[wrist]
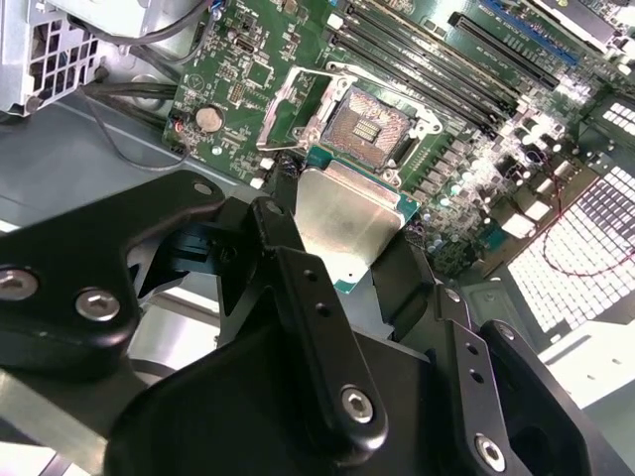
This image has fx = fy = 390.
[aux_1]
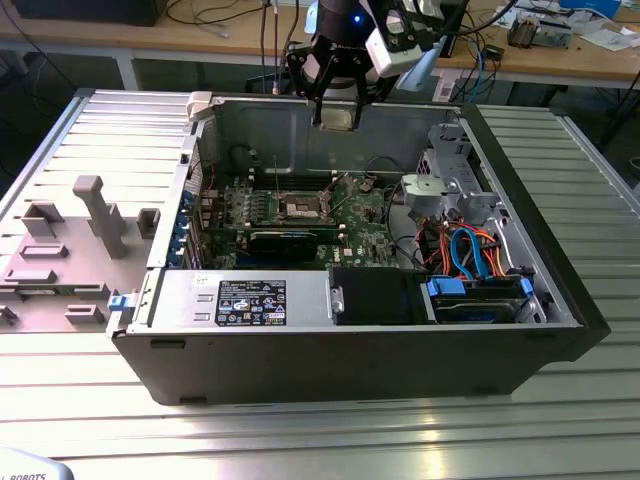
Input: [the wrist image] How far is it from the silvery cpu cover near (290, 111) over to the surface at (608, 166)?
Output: ~9.5in.
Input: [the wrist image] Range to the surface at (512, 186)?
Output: ~13.2in.
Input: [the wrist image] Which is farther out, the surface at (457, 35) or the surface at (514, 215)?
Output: The surface at (514, 215).
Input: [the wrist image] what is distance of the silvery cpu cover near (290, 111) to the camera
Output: ~12.0in.
